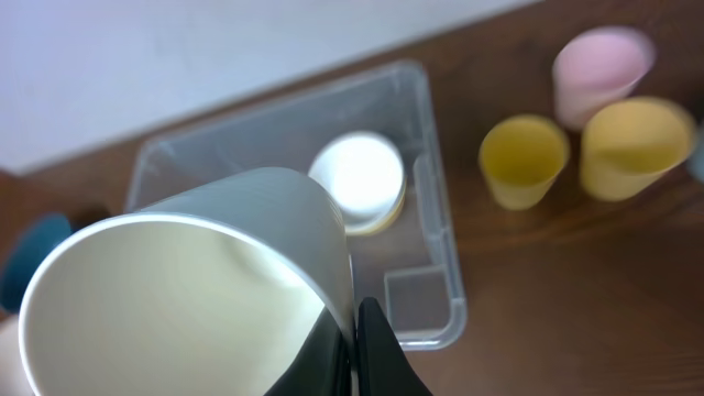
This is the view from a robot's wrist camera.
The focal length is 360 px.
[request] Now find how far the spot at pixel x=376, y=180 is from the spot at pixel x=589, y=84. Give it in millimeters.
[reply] 242 millimeters.
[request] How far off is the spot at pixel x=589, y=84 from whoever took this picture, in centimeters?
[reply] 36.6 centimeters.
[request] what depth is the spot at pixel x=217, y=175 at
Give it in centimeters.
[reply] 53.9 centimeters.
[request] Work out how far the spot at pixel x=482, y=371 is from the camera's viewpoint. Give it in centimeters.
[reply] 35.7 centimeters.
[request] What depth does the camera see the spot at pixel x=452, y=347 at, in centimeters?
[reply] 37.6 centimeters.
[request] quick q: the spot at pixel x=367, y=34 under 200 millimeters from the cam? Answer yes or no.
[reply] No.
